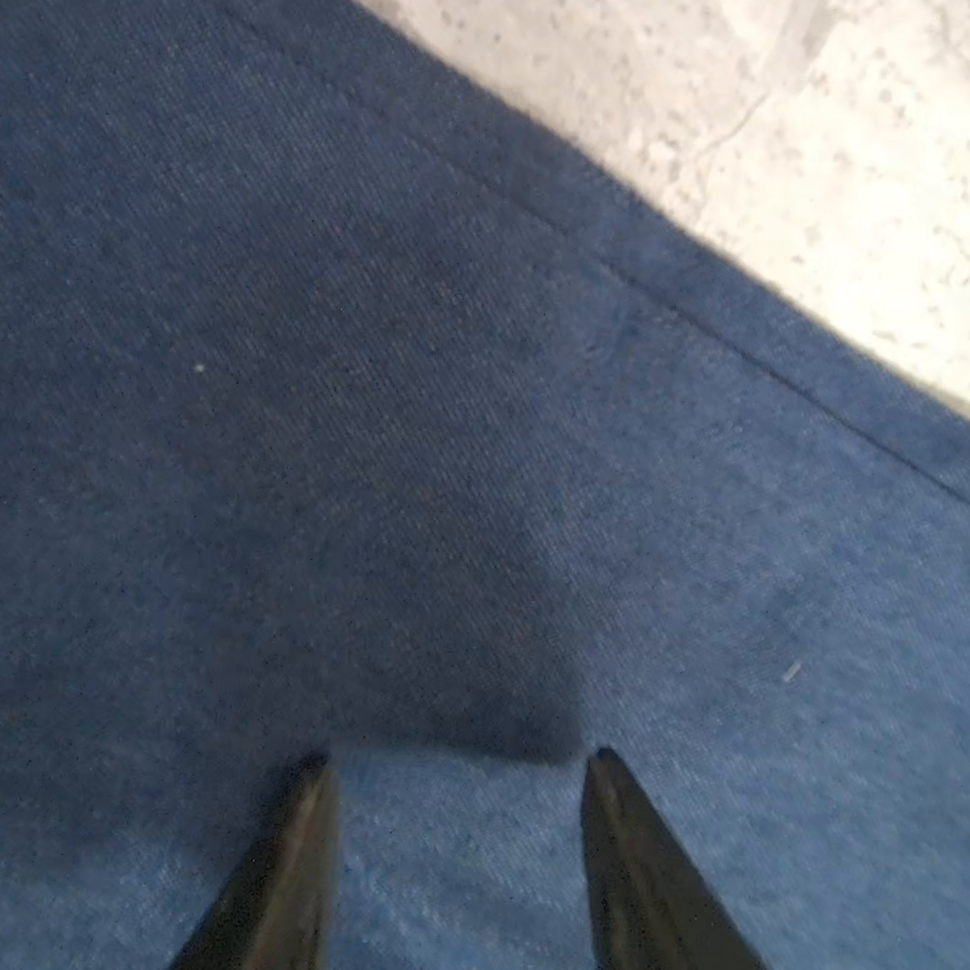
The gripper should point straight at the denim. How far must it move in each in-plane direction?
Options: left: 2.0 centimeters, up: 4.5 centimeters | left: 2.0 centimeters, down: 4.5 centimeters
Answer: left: 2.0 centimeters, up: 4.5 centimeters
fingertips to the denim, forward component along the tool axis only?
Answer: 2.3 centimeters
